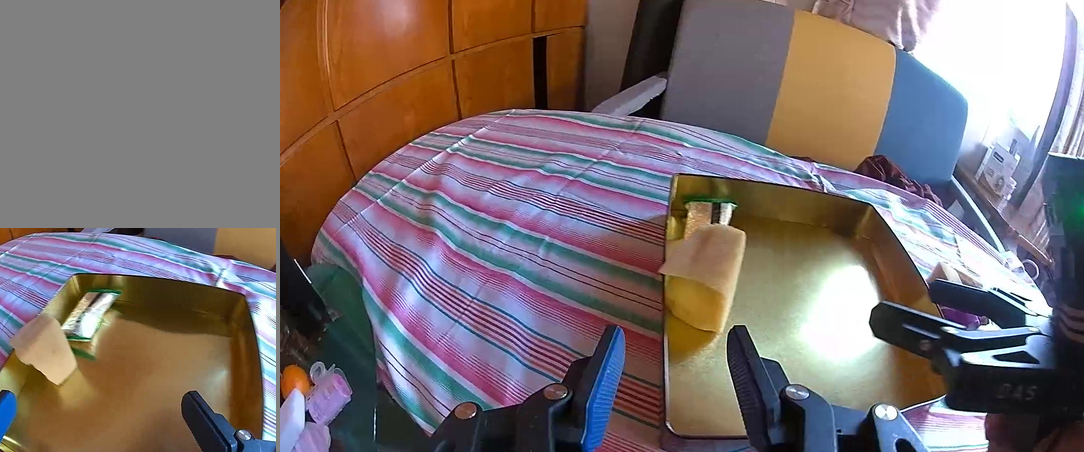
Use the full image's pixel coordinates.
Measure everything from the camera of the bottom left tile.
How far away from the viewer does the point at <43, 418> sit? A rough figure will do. 20 cm
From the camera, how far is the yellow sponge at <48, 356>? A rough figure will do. 20 cm
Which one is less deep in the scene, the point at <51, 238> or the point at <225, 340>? The point at <225, 340>
